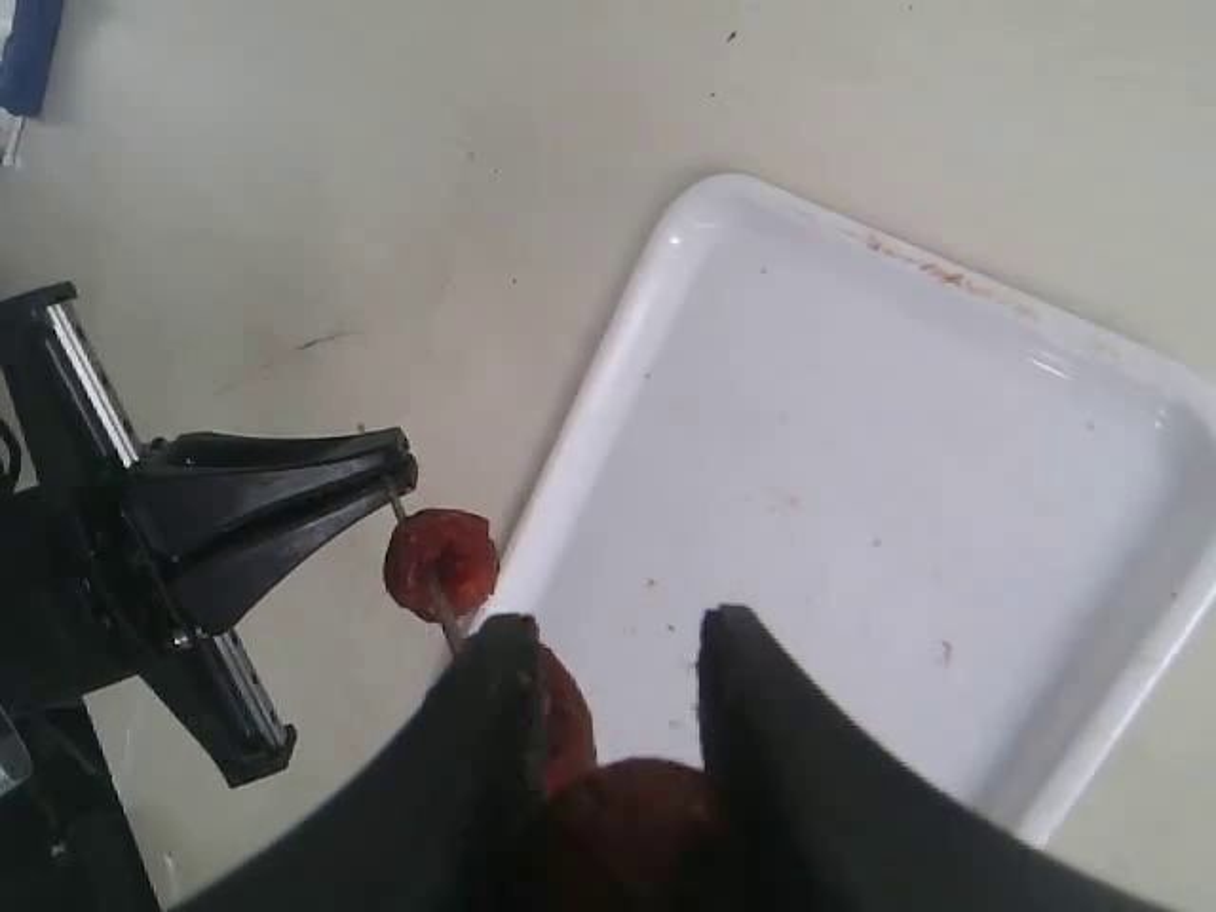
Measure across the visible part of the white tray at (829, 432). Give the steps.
Actual size ≈ 19.4 cm
Opposite edges: (570, 416), (1154, 681)
Size in the image = √((1154 - 570)² + (681 - 416)²) = 641 px
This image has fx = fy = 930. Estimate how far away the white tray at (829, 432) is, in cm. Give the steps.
Depth = focal length · actual size / size in the image = 930 · 19.4 / 641 = 28.1 cm
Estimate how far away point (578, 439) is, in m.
0.336
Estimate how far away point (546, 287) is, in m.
0.372
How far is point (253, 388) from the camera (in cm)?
55.0
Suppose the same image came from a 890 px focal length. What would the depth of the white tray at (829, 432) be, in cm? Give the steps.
Depth = focal length · actual size / size in the image = 890 · 19.4 / 641 = 26.9 cm
